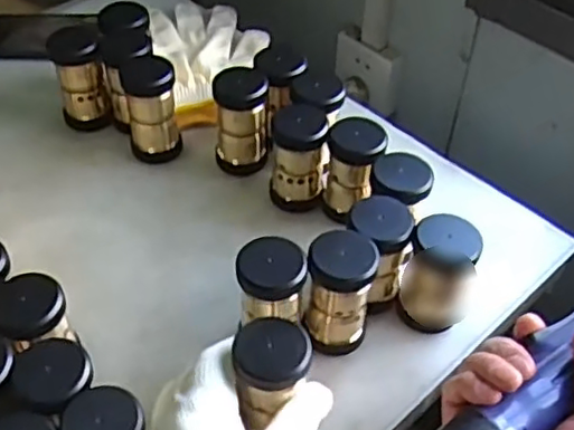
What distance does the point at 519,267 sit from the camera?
0.577m

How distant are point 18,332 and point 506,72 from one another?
1.740 ft

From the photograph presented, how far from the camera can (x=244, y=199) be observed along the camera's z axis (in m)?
0.620

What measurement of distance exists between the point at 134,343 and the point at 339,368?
0.148 meters

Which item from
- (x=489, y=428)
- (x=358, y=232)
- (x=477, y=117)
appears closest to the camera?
(x=489, y=428)

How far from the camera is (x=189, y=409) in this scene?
0.391 m

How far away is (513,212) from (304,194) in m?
0.181

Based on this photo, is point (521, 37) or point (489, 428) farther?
point (521, 37)

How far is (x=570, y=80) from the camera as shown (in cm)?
67.5

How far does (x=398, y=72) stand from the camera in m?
0.838

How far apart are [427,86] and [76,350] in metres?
0.543

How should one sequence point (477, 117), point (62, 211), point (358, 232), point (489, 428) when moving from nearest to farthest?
point (489, 428)
point (358, 232)
point (62, 211)
point (477, 117)

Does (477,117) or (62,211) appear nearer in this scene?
(62,211)

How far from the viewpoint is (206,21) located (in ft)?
2.589

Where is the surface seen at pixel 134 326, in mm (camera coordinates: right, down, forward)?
(-111, 82, 520)

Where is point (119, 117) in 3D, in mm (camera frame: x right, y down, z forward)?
(-155, -90, 662)

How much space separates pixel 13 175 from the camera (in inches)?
24.59

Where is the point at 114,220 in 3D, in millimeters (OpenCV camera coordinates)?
(-143, 5, 590)

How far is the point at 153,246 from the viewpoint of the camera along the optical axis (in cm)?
57.3

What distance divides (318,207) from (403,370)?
16.2 cm

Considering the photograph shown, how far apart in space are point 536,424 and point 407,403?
0.372ft

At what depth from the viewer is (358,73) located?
2.823 feet

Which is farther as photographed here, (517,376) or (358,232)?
(358,232)
